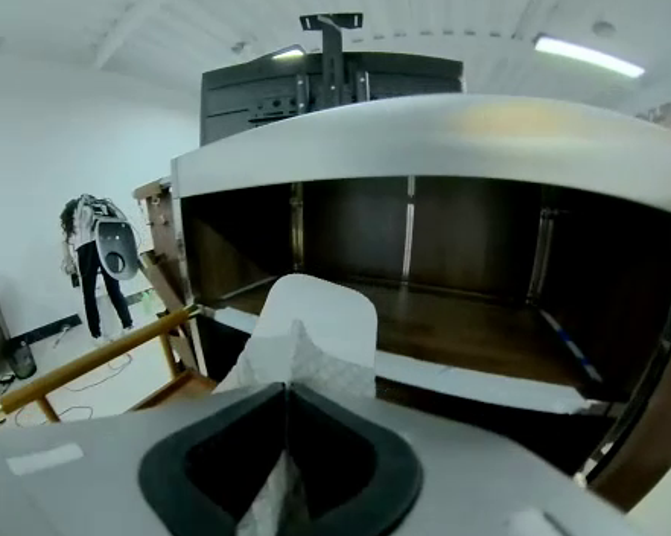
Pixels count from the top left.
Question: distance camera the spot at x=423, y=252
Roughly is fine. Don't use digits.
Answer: twenty-five inches

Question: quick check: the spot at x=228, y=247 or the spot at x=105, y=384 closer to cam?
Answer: the spot at x=228, y=247

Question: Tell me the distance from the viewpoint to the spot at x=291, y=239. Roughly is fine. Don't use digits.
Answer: thirty-one inches

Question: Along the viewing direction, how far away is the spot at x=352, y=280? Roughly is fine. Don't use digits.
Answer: twenty-seven inches

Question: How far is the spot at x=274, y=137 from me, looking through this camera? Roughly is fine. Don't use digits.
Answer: ten inches

